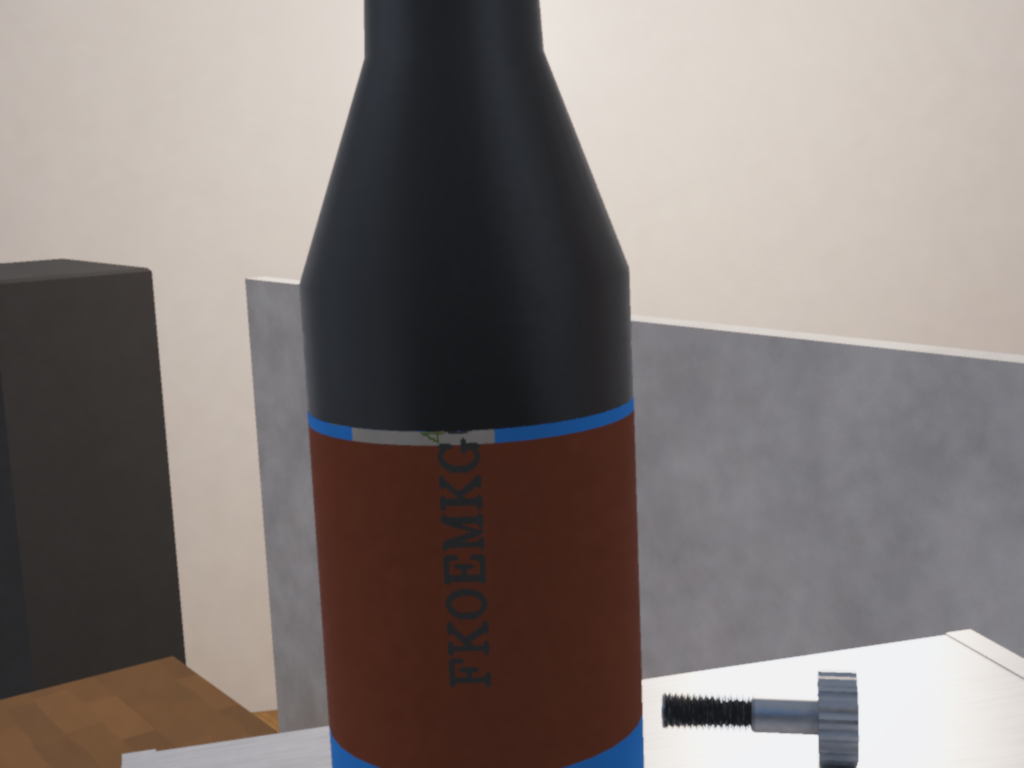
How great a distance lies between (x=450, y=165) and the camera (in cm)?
22.1

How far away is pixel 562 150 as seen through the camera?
0.754ft

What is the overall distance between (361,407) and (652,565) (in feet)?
2.170

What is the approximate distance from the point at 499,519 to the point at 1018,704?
22.7 cm

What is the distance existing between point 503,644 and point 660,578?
648mm

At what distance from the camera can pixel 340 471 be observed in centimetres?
23.2

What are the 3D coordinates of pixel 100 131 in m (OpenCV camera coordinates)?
(-0.898, -0.551, 2.945)

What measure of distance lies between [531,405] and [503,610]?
1.37 inches

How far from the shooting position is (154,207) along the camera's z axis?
2.989 meters

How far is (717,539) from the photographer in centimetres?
81.3

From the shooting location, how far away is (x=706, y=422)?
0.808m

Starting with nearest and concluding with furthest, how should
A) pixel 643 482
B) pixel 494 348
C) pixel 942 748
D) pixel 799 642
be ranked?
pixel 494 348
pixel 942 748
pixel 799 642
pixel 643 482

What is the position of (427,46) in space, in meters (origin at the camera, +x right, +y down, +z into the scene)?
(-0.014, -0.056, 0.225)

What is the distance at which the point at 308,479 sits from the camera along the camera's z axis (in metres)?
1.265

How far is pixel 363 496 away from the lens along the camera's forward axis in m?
0.228

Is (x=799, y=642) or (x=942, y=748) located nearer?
(x=942, y=748)

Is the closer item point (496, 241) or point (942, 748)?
point (496, 241)

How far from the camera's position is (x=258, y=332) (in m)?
1.313

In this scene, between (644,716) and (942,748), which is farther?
(644,716)

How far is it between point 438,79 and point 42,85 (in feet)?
9.607

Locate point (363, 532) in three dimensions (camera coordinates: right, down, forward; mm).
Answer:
(-25, 25, 230)

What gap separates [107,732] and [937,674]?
0.890 meters

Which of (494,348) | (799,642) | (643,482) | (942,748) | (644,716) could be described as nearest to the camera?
(494,348)
